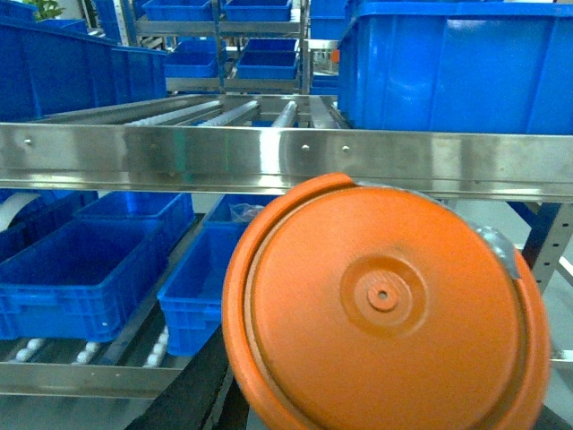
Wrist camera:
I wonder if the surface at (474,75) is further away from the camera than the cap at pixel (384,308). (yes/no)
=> Yes.
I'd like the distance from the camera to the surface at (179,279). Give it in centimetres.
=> Around 89.6 cm.
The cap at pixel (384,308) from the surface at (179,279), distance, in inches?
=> Around 34.9 in.
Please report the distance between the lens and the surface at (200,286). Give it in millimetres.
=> Around 1076 mm.
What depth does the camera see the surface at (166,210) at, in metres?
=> Around 1.279 m.
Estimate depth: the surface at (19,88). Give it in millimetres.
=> Around 621 mm.
